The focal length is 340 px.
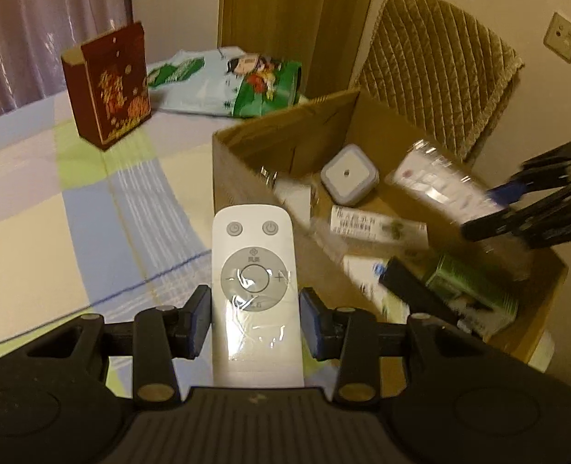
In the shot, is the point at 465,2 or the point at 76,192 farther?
the point at 465,2

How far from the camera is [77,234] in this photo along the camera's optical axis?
0.359 meters

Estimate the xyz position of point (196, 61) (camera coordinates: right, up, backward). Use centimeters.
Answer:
(-16.0, 31.3, -56.1)

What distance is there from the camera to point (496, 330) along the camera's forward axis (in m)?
0.337

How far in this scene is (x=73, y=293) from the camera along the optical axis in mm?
317

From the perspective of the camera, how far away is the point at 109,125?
0.427 meters

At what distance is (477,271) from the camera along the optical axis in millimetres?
340

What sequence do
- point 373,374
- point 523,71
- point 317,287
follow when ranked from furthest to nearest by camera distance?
point 523,71 > point 317,287 > point 373,374

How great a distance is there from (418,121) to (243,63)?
21.08 inches

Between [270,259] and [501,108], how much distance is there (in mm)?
838

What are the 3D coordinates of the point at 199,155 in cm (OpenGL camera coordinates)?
(-12.1, 10.7, -46.6)

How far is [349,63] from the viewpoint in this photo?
40.03 inches

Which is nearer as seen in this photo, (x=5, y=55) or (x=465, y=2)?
(x=465, y=2)

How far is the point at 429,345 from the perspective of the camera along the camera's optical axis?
78 mm

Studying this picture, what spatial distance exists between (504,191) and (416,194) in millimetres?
89

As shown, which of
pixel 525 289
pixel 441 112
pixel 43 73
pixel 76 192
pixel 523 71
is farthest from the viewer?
pixel 43 73

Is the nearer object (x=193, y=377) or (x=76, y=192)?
(x=193, y=377)

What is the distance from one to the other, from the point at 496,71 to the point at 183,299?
0.769 m

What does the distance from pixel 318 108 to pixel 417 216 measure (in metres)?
0.187

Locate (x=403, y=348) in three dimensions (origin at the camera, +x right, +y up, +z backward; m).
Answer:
(0.034, -0.034, -0.091)

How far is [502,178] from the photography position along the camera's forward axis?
79.1 cm

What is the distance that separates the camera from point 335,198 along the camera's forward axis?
0.435 meters

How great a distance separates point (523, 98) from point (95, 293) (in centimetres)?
92.9
